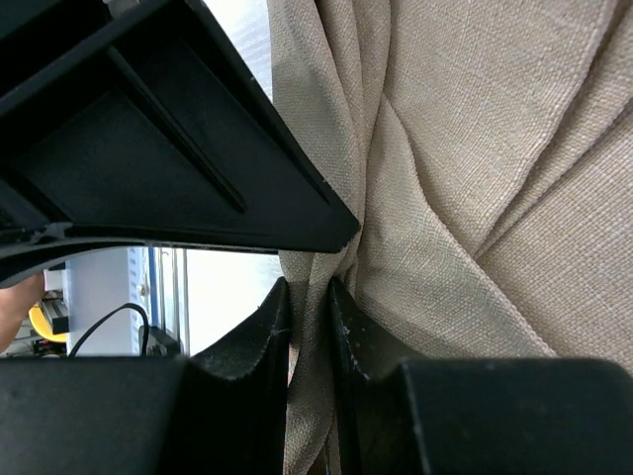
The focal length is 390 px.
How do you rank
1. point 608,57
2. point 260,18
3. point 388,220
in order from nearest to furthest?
point 608,57 → point 388,220 → point 260,18

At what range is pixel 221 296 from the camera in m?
0.236

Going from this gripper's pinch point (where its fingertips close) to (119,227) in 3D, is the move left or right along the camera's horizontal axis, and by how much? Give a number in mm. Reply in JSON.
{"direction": "left", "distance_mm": 44}

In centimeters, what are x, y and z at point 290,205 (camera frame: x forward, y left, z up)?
(11.0, 0.7, 0.9)

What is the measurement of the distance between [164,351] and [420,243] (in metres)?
0.238

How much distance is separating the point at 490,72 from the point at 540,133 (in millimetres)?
22

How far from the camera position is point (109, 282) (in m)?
0.436

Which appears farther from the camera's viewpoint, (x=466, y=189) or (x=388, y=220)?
(x=388, y=220)

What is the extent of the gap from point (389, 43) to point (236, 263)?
138 mm

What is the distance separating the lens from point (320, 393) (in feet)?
0.464

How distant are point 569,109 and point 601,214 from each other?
0.99 inches

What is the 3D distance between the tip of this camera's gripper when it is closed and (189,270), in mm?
149

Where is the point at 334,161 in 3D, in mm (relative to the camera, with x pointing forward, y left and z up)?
(128, -7, 25)

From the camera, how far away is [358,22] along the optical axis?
0.130 m

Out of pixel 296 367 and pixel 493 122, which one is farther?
pixel 296 367

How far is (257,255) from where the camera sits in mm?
201

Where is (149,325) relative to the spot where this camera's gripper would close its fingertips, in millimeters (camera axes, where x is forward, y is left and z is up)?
(181, 139, -53)

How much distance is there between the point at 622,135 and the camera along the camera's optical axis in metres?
0.082

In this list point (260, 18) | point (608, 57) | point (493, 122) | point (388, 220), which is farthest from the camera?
point (260, 18)

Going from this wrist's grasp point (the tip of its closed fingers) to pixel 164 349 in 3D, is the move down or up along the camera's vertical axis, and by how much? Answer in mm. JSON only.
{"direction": "down", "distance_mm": 63}

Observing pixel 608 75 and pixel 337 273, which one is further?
pixel 337 273

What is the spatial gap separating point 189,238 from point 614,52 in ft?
0.344

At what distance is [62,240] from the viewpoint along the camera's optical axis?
89mm

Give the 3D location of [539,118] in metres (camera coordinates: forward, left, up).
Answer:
(0.093, -0.055, 0.029)

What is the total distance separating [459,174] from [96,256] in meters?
0.479

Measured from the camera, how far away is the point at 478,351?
10.9 cm

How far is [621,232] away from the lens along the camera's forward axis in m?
0.084
